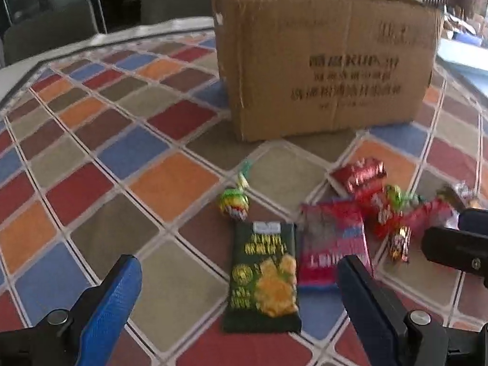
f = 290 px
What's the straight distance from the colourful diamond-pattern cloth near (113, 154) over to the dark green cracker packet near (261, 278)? 21.8 centimetres
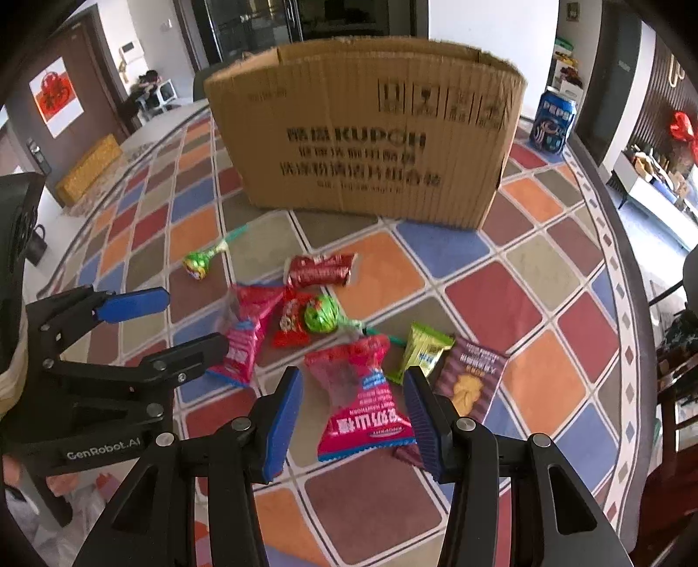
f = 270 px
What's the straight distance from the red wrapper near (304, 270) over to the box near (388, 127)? 12.1 centimetres
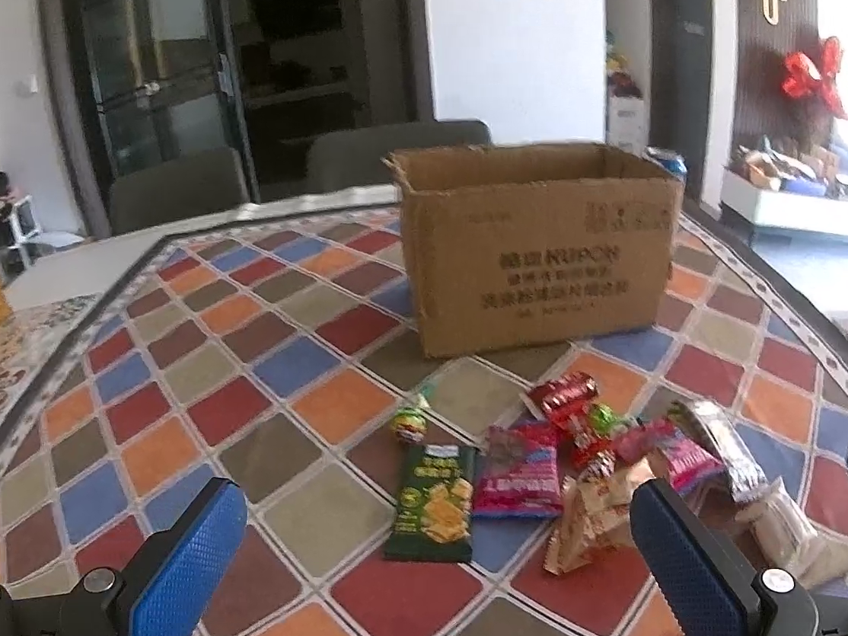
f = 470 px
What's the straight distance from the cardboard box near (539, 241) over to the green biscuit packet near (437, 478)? 19.1 centimetres
